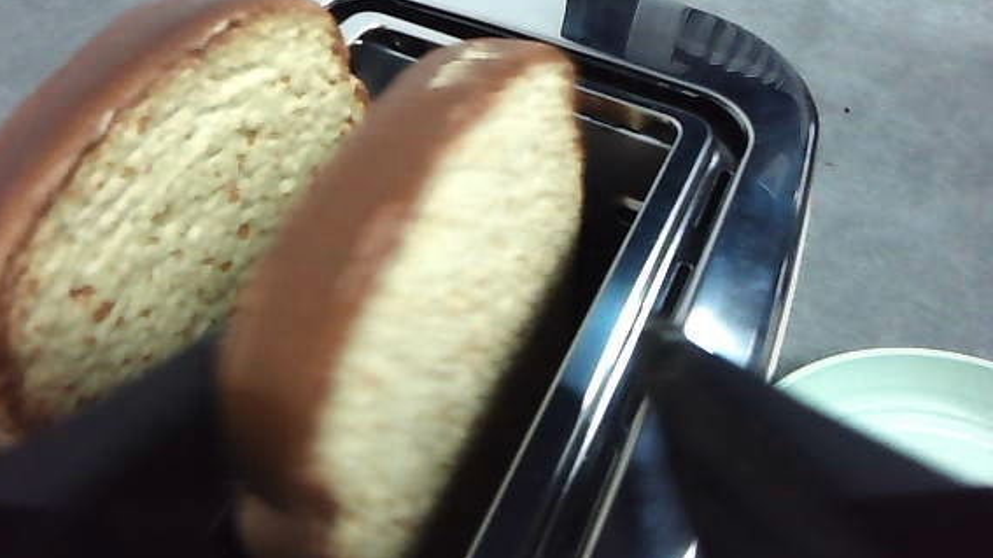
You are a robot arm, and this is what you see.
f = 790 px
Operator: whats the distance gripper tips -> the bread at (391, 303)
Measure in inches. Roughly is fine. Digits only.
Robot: 1
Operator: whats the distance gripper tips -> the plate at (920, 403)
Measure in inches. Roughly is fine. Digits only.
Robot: 11
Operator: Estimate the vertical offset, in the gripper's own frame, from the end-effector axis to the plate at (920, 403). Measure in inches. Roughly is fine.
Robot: down by 5
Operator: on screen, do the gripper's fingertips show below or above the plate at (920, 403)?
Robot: above
